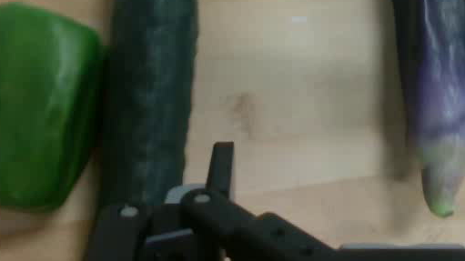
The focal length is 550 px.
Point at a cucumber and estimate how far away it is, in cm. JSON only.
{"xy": [154, 25], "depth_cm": 22.4}
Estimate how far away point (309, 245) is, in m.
0.107
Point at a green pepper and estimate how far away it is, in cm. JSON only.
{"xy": [25, 106], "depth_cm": 20.1}
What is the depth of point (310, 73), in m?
0.269
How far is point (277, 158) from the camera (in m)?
0.256
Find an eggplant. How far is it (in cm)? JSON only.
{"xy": [436, 25], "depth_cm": 24.8}
